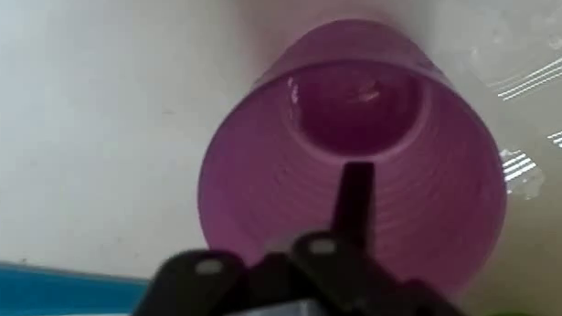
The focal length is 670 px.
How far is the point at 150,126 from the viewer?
0.255 m

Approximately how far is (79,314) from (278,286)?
18.8 cm

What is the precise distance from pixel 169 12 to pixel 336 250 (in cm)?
14.1

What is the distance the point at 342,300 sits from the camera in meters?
0.101

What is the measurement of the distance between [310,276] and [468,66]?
0.472 feet

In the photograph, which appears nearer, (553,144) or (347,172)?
(347,172)

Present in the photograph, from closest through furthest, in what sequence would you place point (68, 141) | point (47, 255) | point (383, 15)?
1. point (383, 15)
2. point (68, 141)
3. point (47, 255)

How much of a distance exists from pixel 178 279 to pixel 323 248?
0.024 m

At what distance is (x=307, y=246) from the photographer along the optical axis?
12.0 cm

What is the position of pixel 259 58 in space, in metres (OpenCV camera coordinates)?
(-0.007, -0.035, 0.239)

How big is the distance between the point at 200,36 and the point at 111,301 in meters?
0.115

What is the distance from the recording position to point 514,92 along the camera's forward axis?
0.234 metres

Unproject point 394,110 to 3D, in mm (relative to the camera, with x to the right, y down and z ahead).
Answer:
(41, -17, 239)

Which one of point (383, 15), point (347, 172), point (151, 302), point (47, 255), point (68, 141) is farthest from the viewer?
point (47, 255)

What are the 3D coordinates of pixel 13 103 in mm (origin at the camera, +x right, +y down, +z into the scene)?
(-92, -20, 256)

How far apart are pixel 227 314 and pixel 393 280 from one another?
2.6 cm

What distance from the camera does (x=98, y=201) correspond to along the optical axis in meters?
0.270

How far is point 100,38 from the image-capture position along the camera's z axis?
0.793ft

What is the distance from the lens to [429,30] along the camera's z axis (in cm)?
22.8

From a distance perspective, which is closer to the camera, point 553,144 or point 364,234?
point 364,234

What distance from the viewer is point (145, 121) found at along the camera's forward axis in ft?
0.833

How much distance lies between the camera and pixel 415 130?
238mm

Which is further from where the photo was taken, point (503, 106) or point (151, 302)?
point (503, 106)
